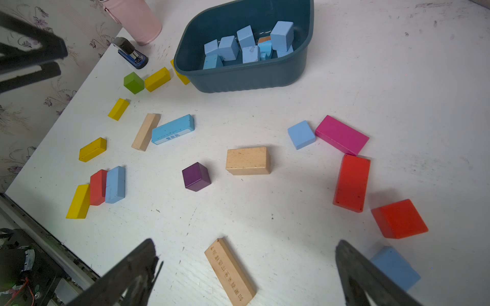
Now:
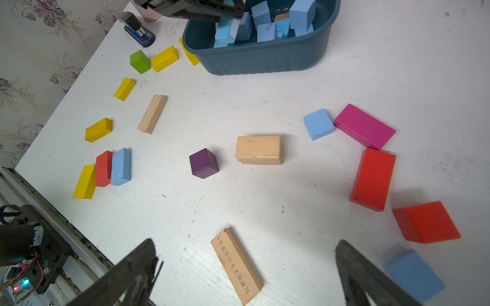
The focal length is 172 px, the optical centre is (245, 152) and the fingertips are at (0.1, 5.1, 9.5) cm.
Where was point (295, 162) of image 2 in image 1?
[282, 171]
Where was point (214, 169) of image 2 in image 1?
[206, 181]
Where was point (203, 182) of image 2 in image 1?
[196, 195]
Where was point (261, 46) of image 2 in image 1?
[246, 66]
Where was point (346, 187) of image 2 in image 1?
[329, 191]
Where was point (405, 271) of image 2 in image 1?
[385, 266]
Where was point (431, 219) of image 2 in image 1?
[403, 216]
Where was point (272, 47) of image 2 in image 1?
[256, 67]
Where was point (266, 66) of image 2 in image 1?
[252, 84]
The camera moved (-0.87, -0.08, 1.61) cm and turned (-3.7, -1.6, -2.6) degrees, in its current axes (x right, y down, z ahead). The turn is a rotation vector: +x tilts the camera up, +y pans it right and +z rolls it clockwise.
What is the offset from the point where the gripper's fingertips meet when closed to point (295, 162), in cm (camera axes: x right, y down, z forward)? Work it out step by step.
Match in image 1: (282, 171)
Lens distortion: small
Without the rotation = (282, 171) rotated by (3.7, 1.6, 2.6) degrees = (286, 162)
Disparity in x = 286 - 295 = -9 px, too small to triangulate
Depth by eye ~ 23.5 cm
Right of the camera = (x - centre x) * depth / focal length = (295 - 245) * 23.5 / 172 = 6.8 cm
Down from the camera = (y - centre y) * depth / focal length = (162 - 152) * 23.5 / 172 = 1.4 cm
Offset = (right, down, depth) - fingertips = (6.8, 1.4, 23.5) - (0.1, 5.1, 9.5) = (6.7, -3.7, 14.0) cm
Would closing now pinch that exact spot? no
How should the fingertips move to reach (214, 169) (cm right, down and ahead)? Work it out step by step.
Match in image 1: (206, 181)
Lens distortion: small
Without the rotation = (206, 181) rotated by (3.7, 1.6, 2.6) degrees = (210, 168)
Disparity in x = 210 - 214 = -4 px, too small to triangulate
Depth by eye ~ 25.3 cm
Right of the camera = (x - centre x) * depth / focal length = (214 - 245) * 25.3 / 172 = -4.6 cm
Down from the camera = (y - centre y) * depth / focal length = (169 - 152) * 25.3 / 172 = 2.5 cm
Offset = (right, down, depth) - fingertips = (-4.6, 2.5, 25.3) - (0.1, 5.1, 9.5) = (-4.7, -2.6, 15.8) cm
Would closing now pinch that exact spot? no
